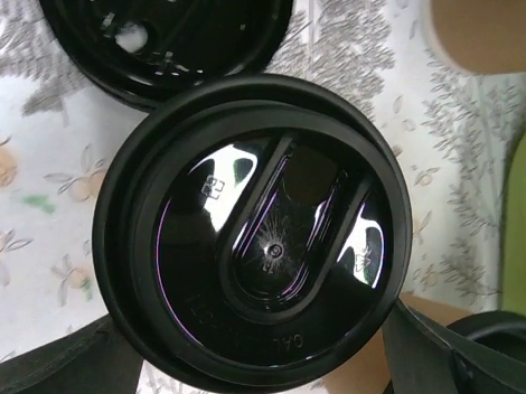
Measured left/right from the fingertips, the open tan cup at (504, 25) sits 10.2 centimeters to the right.
In the gripper's forward direction, the gap from the tips to the open tan cup at (504, 25) measures 11.5 centimeters.
The depth at the black lid at (259, 232) is 12.1 centimeters.
